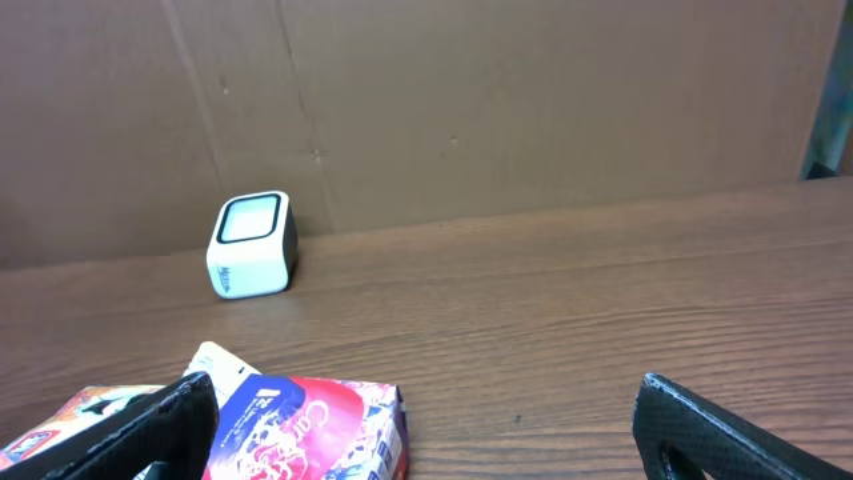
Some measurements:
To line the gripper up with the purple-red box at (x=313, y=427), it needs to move 6.4 cm left.
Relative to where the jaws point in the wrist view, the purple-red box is 13.4 cm down.
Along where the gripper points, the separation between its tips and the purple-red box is 11.1 cm.
